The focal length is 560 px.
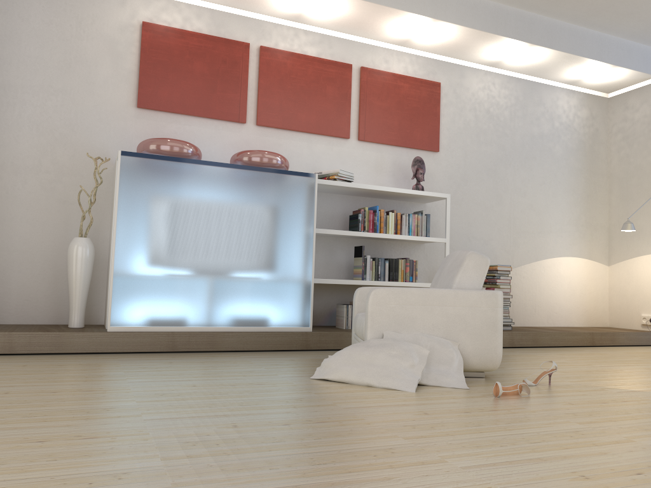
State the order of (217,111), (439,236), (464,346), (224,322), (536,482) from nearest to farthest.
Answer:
(536,482) → (464,346) → (224,322) → (217,111) → (439,236)

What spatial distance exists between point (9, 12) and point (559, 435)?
16.8 feet

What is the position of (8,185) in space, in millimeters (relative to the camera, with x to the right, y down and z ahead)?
(-2615, -480, 4653)

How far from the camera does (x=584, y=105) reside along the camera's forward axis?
729 cm

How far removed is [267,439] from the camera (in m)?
2.08

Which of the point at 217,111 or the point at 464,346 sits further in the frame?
the point at 217,111

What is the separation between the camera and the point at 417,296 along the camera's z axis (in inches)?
142

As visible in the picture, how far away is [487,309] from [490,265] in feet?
8.62

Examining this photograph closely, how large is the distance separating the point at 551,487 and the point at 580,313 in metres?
5.97

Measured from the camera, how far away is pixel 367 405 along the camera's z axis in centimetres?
273

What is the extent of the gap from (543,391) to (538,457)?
1.44m

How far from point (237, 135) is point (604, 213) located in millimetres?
4916

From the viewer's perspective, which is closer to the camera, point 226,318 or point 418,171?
point 226,318

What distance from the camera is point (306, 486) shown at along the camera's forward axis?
5.29 feet

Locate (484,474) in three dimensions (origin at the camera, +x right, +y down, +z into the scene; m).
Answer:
(0.50, 0.72, 1.77)

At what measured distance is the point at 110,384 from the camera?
3.03 meters

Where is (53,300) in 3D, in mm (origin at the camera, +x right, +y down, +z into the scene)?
(-2286, 478, 4741)

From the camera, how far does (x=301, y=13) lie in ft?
18.3

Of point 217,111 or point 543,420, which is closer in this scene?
point 543,420

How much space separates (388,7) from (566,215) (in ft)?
11.5

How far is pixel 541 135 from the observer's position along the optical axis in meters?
6.98

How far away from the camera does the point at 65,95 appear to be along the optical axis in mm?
4862

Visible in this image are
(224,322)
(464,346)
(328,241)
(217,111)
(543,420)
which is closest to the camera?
(543,420)
